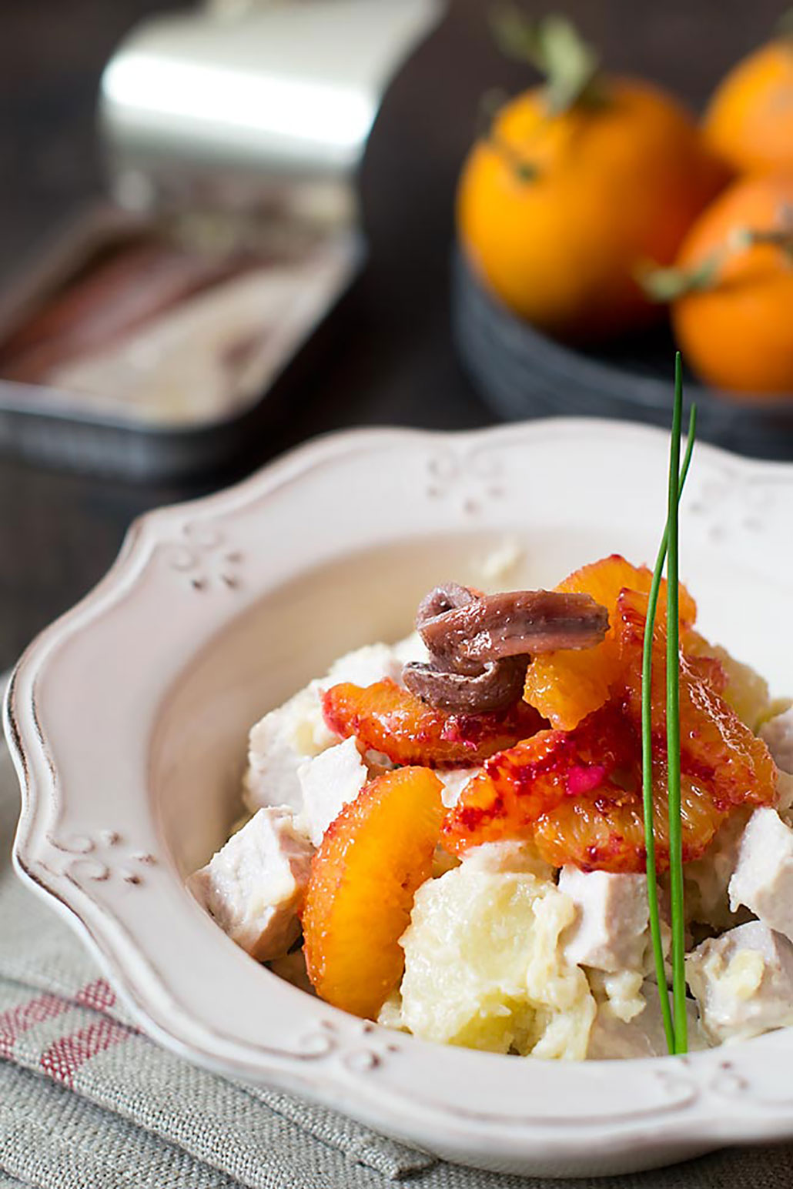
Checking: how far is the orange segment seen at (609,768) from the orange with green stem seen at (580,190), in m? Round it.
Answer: ~0.23 m
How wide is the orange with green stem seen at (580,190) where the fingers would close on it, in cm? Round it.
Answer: ~7 cm
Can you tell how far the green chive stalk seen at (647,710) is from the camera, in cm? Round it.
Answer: ~36 cm
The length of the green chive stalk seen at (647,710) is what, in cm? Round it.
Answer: ~11 cm
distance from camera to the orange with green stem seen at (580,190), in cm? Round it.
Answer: ~55 cm
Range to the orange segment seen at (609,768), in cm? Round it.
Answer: ~37 cm
